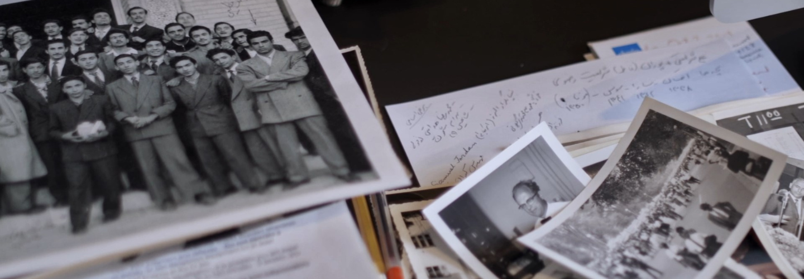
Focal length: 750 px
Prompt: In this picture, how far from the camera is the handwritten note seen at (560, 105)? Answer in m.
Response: 0.451 metres

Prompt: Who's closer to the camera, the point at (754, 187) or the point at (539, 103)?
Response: the point at (754, 187)

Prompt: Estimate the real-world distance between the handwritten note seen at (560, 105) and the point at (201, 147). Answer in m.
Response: 0.234 metres

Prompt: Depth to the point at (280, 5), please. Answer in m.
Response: 0.369 metres

